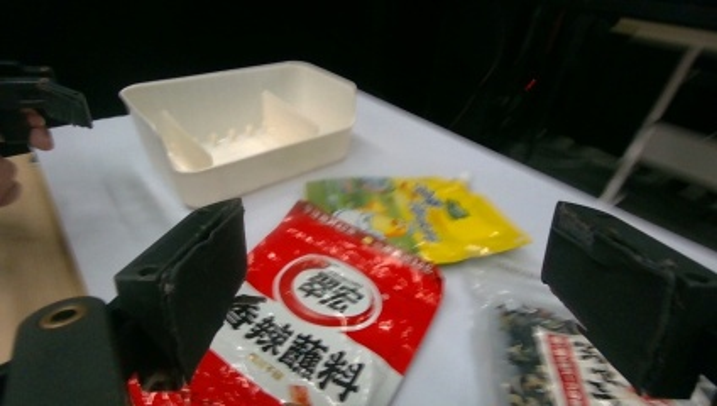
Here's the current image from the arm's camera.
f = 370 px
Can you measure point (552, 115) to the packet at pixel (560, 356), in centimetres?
roughly 209.6 centimetres
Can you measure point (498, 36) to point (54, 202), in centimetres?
roughly 144.4 centimetres
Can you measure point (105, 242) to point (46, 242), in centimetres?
roughly 6.8 centimetres
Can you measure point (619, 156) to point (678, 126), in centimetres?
roughly 48.8 centimetres
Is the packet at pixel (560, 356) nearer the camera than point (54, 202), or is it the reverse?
The closer one is the packet at pixel (560, 356).
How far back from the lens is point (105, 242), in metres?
Roughly 0.329 metres.
